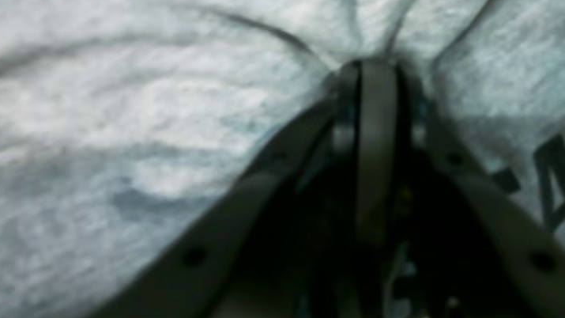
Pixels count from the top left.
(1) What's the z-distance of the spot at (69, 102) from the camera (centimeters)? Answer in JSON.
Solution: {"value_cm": 13.3}
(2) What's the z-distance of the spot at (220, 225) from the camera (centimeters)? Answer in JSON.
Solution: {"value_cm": 7.4}
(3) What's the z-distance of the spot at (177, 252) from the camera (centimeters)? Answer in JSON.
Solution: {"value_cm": 7.0}
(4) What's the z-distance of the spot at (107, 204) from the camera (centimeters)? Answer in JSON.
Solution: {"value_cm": 14.0}
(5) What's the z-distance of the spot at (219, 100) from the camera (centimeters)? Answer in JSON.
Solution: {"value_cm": 12.4}
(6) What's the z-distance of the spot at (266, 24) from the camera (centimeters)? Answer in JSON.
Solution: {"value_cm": 11.8}
